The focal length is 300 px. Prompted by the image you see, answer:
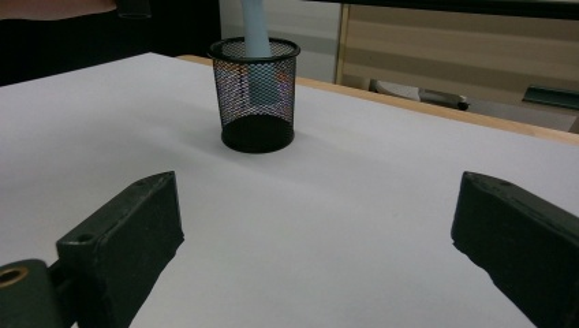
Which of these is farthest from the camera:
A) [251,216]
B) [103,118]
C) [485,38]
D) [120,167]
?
[485,38]

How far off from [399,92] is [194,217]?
1890mm

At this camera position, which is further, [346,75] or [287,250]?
[346,75]

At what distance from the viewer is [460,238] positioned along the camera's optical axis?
86 millimetres

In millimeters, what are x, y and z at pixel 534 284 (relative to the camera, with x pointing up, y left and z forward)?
(-27, -55, 66)

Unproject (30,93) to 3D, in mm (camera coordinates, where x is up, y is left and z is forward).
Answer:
(104, 383, 437)

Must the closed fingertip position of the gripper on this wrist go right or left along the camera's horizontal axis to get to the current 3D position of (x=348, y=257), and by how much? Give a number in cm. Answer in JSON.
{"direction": "right", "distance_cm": 3.2}

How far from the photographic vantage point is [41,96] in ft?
1.42

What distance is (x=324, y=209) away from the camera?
24.1cm

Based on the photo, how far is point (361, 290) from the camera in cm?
18.1

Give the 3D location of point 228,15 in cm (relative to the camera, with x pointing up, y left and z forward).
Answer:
(81.4, 33.2, 162.8)

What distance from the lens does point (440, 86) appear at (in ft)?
4.39

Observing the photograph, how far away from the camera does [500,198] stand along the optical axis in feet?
0.24

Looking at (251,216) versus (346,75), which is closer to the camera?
(251,216)

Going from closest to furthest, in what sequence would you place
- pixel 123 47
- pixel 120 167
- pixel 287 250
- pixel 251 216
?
pixel 287 250 < pixel 251 216 < pixel 120 167 < pixel 123 47

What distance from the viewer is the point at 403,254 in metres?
0.20

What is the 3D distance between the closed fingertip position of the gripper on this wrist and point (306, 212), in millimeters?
129

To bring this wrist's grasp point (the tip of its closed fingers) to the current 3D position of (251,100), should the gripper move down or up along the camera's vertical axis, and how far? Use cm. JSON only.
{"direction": "up", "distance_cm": 6.6}

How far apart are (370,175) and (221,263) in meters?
0.16

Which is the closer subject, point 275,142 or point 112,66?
point 275,142

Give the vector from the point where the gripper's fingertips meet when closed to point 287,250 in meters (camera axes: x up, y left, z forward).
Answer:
(-0.054, 0.010, 0.093)

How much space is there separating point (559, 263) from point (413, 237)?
0.16 meters

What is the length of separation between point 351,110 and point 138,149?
0.886ft

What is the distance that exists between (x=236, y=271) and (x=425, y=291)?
0.12m

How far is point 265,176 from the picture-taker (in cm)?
27.7

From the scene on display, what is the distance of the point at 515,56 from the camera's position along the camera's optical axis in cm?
113.7

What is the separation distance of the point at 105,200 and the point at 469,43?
1.39 metres
